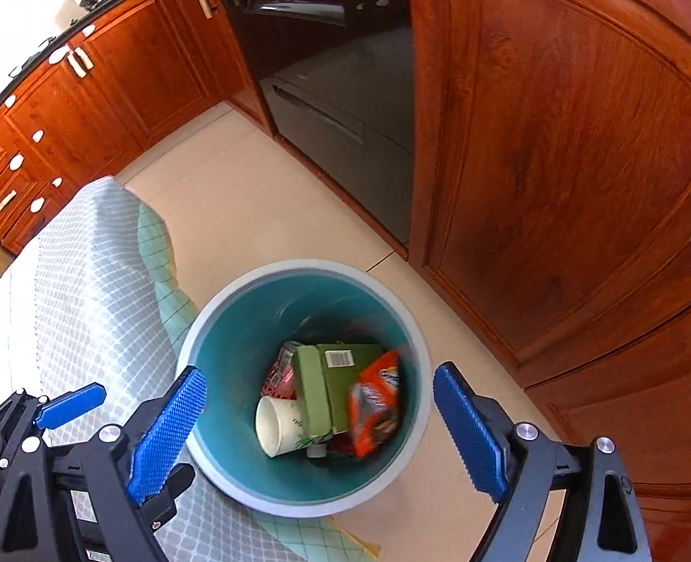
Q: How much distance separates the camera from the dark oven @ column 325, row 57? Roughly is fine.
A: Approx. 41 cm.
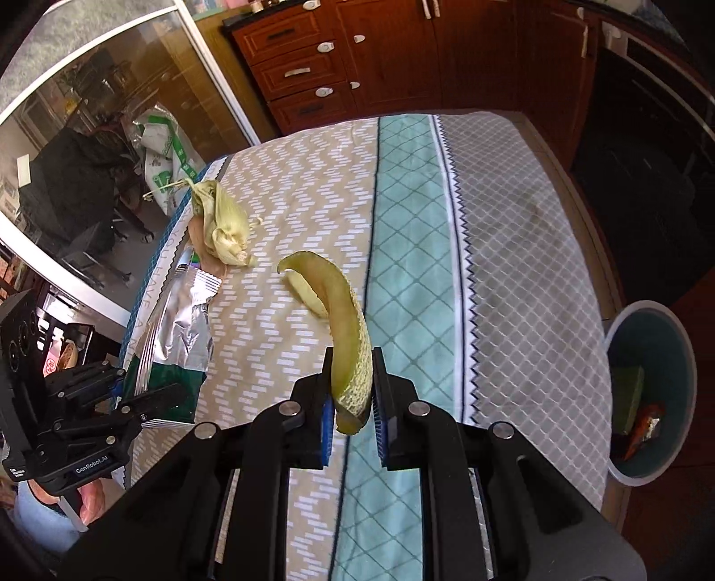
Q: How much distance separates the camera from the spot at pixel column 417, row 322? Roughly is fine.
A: Approx. 22 cm.
